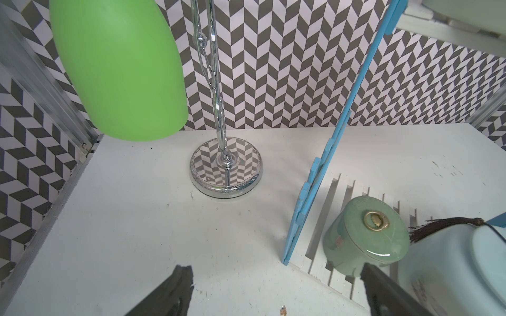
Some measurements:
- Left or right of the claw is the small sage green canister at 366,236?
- Right
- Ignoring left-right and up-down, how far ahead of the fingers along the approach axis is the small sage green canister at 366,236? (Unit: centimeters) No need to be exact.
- 10 cm
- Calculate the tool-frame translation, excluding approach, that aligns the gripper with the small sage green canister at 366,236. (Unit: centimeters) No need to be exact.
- 12 cm to the right and 8 cm down
